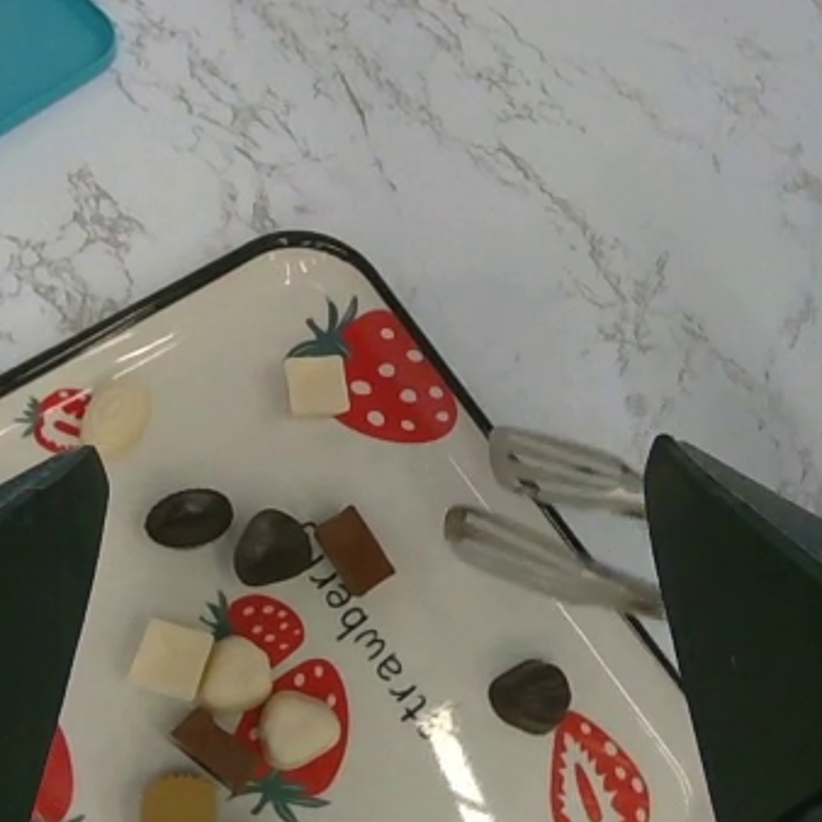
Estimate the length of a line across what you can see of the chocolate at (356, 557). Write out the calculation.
Actual size ≈ 3.4 cm
Edges: (333, 518), (373, 585)
Size in the image = √((373 − 333)² + (585 − 518)²) = 78 px
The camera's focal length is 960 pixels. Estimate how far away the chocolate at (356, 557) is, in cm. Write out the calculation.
Distance from the camera = focal length × actual size / size in the image = 960 × 3.4 / 78 = 41.8 cm
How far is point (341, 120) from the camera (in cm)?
52.0
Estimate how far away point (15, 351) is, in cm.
43.2
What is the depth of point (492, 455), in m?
0.46
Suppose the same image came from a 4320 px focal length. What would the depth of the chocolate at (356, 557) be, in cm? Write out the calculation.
Distance from the camera = focal length × actual size / size in the image = 4320 × 3.4 / 78 = 188.3 cm
